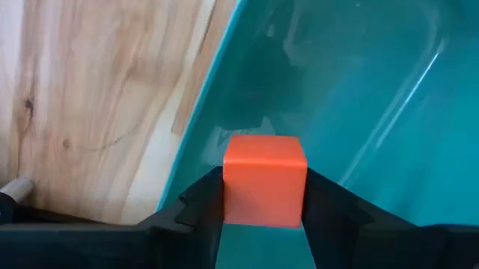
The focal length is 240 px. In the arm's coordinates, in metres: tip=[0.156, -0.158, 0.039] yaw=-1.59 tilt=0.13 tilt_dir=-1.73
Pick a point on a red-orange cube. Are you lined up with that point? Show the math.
Red-orange cube: at (263, 179)
Going straight down, the gripper lands at: (263, 178)
Error right in the picture ≈ -0.004 m
Error up in the picture ≈ 0.011 m
Picture right, in the arm's axes = (cos(yaw), sin(yaw)) = (cos(-1.59), sin(-1.59)) = (-0.019, -1.000)
Picture up, in the arm's axes = (-sin(yaw), cos(yaw)) = (1.000, -0.019)
Move = error right × picture right + error up × picture up = -0.004 × (-0.019, -1.000) + 0.011 × (1.000, -0.019) = (0.011, 0.004) m
Goal = tip + move = (0.156, -0.158) + (0.011, 0.004) = (0.167, -0.154) m
Distance to move = √(0.011² + 0.004²) = 0.012 m
Lined up (within 0.02 m)? 0.012 < 0.02, so yes
